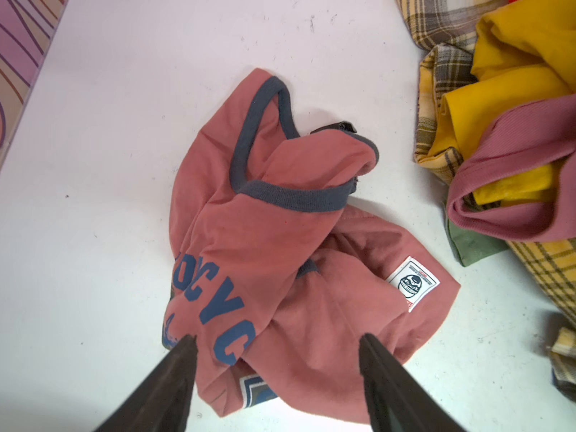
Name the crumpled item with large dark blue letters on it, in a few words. A crumpled garment
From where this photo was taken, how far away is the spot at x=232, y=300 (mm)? 151mm
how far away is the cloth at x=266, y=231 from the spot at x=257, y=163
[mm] 100mm
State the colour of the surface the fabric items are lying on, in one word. White
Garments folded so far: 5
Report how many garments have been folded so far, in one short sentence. 5 garments have been folded so far.
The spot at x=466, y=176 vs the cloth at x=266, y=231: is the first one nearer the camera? No
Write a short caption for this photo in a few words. Crumpled clothes on a white surface
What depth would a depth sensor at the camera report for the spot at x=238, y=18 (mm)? 299mm
